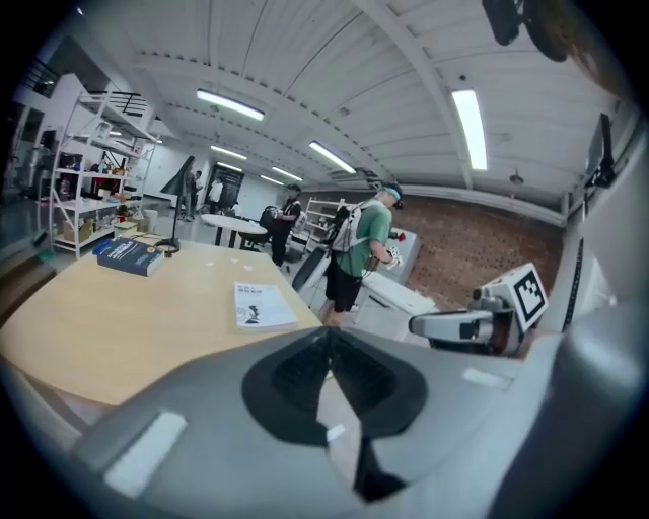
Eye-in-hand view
Question: How much distance separates the camera from the spot at pixel (x=414, y=321)?
Answer: about 16.9 cm

Question: Need to know the nearer one: the spot at pixel (x=446, y=204) or the spot at pixel (x=205, y=302).
Answer: the spot at pixel (x=205, y=302)

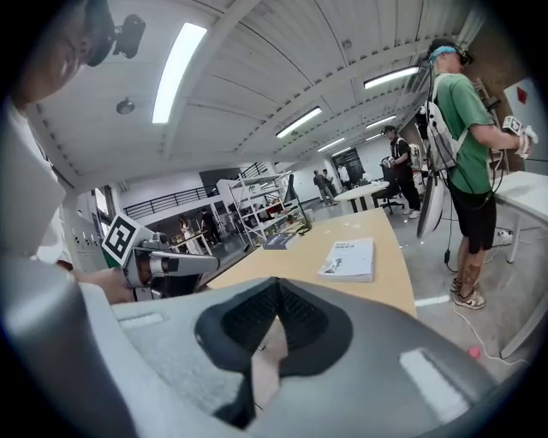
Question: How much distance separates the camera from the spot at pixel (x=308, y=106)?
Answer: about 242.0 cm

Question: Need to know the nearer one: the spot at pixel (x=282, y=216) or the white book at (x=349, y=258).
Answer: the white book at (x=349, y=258)

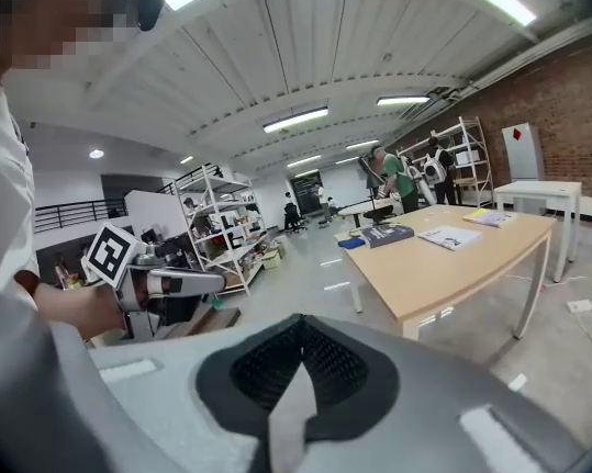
Question: How much distance separates the camera from the dark book at (x=390, y=233)?
Answer: about 78.7 cm

Question: Need to know the nearer one: the spot at pixel (x=239, y=272) or the spot at pixel (x=293, y=311).
Answer: the spot at pixel (x=293, y=311)

